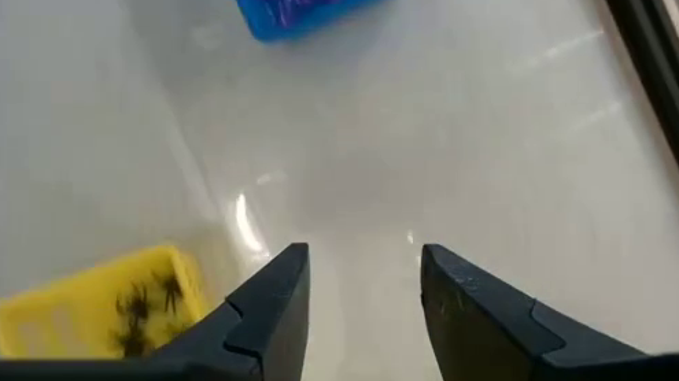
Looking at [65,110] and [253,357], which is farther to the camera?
[65,110]

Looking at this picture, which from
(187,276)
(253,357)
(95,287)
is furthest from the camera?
(95,287)

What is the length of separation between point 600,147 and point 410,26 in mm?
151

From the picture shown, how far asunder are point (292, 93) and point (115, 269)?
6.16 inches

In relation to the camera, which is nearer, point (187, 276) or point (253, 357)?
point (253, 357)

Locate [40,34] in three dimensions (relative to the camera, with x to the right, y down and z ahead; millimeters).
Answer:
(-199, -104, 292)

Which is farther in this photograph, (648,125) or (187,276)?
(648,125)

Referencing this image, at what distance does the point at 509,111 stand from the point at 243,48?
182 mm

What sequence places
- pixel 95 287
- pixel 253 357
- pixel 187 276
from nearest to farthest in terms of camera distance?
pixel 253 357 < pixel 187 276 < pixel 95 287

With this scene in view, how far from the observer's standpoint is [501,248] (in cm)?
30.1

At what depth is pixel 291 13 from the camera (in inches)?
11.41

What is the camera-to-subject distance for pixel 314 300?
30.0cm

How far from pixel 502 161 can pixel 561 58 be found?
0.079m

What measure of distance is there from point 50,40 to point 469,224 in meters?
0.306

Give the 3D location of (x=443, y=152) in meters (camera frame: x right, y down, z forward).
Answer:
(0.069, -0.025, 0.299)

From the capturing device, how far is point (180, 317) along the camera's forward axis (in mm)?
295

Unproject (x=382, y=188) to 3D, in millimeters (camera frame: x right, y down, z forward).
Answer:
(28, -1, 299)

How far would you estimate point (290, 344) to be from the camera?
77mm

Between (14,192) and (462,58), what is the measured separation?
314 millimetres

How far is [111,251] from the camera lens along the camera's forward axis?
297 millimetres

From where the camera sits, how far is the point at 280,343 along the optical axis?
0.068 meters

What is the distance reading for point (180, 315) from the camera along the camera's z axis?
0.295 m

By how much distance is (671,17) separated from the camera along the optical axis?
0.286 metres
